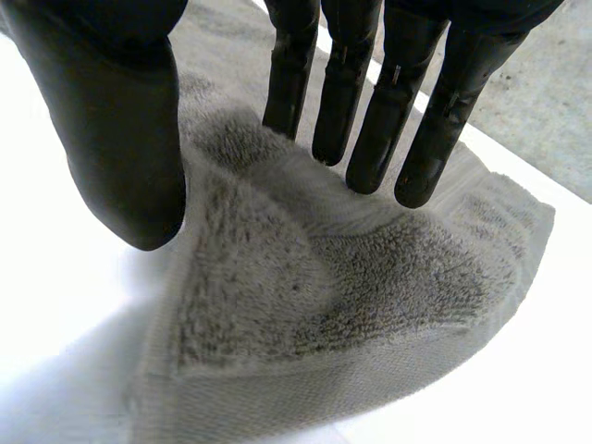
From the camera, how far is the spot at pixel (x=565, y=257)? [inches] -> 14.9 inches.
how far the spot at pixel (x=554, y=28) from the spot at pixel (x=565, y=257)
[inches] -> 11.9 inches.
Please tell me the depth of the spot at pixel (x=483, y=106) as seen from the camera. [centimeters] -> 53.7 centimeters.
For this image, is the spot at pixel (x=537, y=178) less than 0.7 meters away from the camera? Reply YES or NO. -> YES.
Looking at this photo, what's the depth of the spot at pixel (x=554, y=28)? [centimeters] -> 46.4 centimeters.
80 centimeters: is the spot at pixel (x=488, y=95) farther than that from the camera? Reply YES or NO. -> NO.
